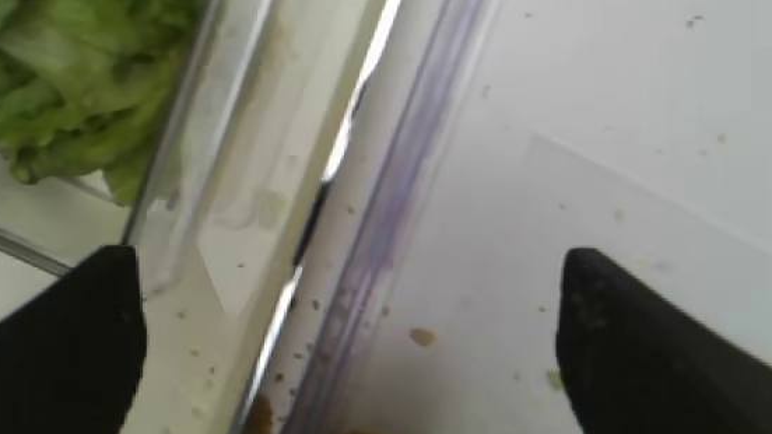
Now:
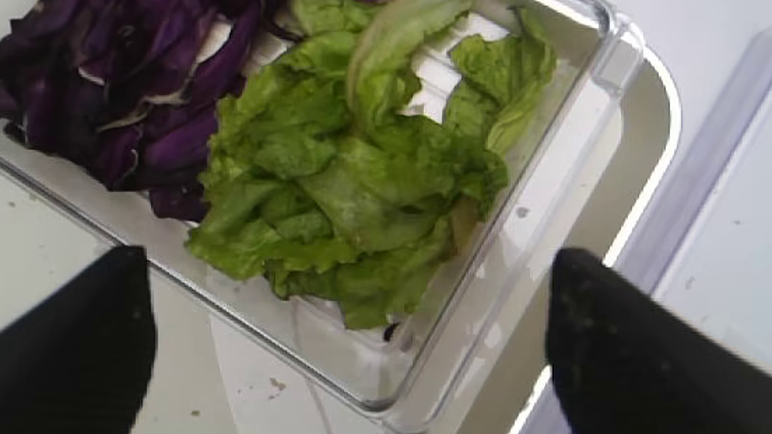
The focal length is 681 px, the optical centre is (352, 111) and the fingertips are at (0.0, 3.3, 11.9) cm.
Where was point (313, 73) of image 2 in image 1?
out of view
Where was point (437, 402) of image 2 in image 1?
[171, 255]
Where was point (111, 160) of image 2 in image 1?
out of view
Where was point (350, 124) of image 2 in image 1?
out of view
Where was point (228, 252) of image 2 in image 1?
out of view
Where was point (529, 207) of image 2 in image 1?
[235, 25]
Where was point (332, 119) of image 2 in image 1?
out of view
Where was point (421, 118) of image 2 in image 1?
out of view
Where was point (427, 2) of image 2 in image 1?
out of view
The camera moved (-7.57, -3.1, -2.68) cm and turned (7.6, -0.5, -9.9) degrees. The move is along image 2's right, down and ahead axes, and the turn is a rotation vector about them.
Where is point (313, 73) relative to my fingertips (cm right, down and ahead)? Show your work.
In image 1: out of view, so can't triangulate
Estimated depth ≈ 23.1 cm
Right of the camera = (x − centre x) × depth ÷ focal length = (313 − 352) × 23.1 ÷ 681 = -1.3 cm
Down from the camera = (y − centre y) × depth ÷ focal length = (73 − 111) × 23.1 ÷ 681 = -1.3 cm
Offset = (right, down, depth) − fingertips = (-1.3, -1.3, 23.1) − (0.0, 3.3, 11.9) = (-1.3, -4.6, 11.2) cm
Would the fingertips close on that exact spot? no
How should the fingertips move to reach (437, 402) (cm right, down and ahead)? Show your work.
In image 1: (171, 255)
Lens distortion: small
Without the rotation = (171, 255) rotated by (-7.6, 0.5, 9.9) degrees = (140, 317)
Parallax in x = 140 − 437 = -297 px
Pixels from centre = 140 − 352 = -212 px
Depth = (focal length × move right − pixels from centre × move ahead) ÷ parallax = (681 × (-7.57) − (-212) × (-2.68)) ÷ (-297) = (-5155.17 − 568.16) ÷ (-297) = -5723.33 ÷ (-297) = 19.3 cm
Right of the camera = (x − centre x) × depth ÷ focal length = (437 − 352) × 19.3 ÷ 681 = 2.4 cm
Down from the camera = (y − centre y) × depth ÷ focal length = (402 − 111) × 19.3 ÷ 681 = 8.2 cm
Offset = (right, down, depth) − fingertips = (2.4, 8.2, 19.3) − (0.0, 3.3, 11.9) = (2.4, 4.9, 7.4) cm
Would the fingertips close on that exact spot? no
